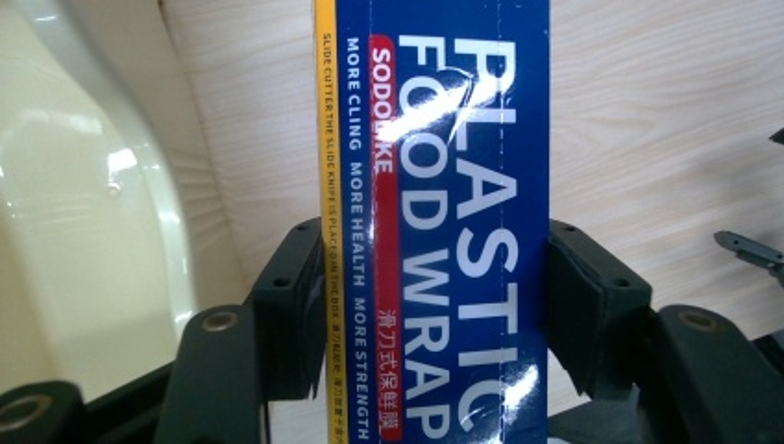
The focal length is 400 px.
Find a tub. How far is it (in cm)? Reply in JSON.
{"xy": [84, 213], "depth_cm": 28.0}
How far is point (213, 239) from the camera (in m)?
0.25
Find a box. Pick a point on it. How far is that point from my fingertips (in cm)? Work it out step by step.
Where the fingertips would meet: pixel (426, 248), depth ~ 11.4 cm
Box: pixel (435, 213), depth ~ 8.7 cm
Forward = object depth - fingertip depth = 8.7 - 11.4 = -2.7 cm
Right of the fingertips ~ 0.0 cm
Down from the fingertips ~ -0.9 cm
Straight-line distance = sqrt(forward**2 + right**2 + down**2) = sqrt((-2.7)**2 + 0.0**2 + (-0.9)**2) = 2.8 cm
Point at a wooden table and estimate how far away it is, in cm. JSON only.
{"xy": [648, 119], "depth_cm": 35.3}
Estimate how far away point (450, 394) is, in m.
0.09
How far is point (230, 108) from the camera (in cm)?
28.6
